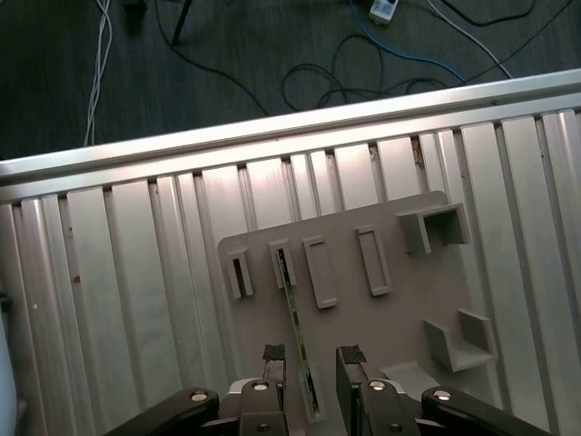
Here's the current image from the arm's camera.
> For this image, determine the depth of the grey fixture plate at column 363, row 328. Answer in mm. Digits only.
311
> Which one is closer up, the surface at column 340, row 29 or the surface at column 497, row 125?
surface at column 497, row 125
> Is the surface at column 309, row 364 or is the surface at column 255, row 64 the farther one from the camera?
surface at column 255, row 64
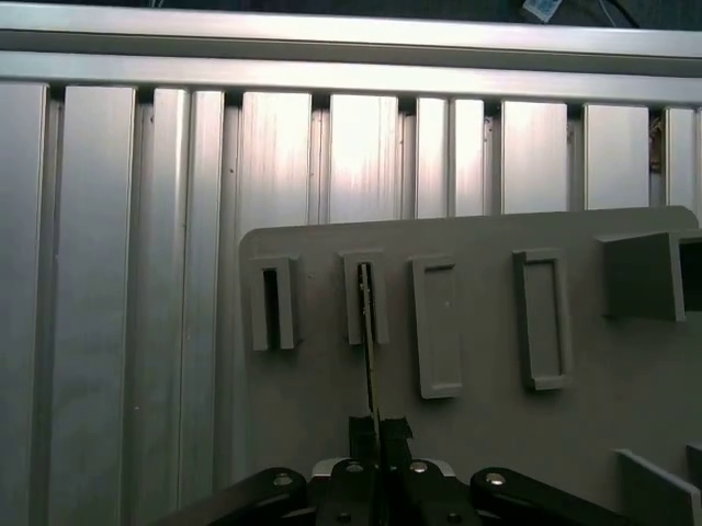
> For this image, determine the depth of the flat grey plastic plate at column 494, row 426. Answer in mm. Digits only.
188
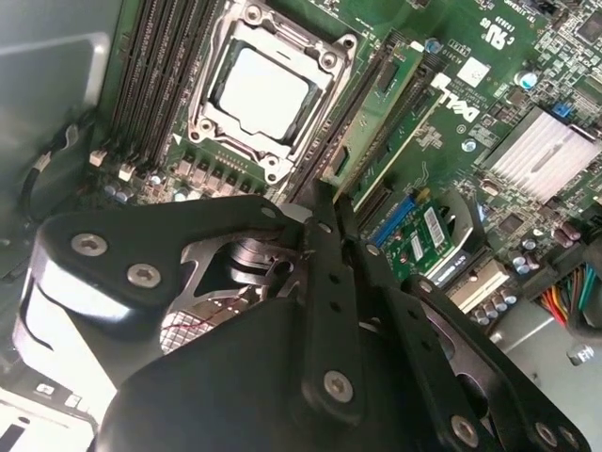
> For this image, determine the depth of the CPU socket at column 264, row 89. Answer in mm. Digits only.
213
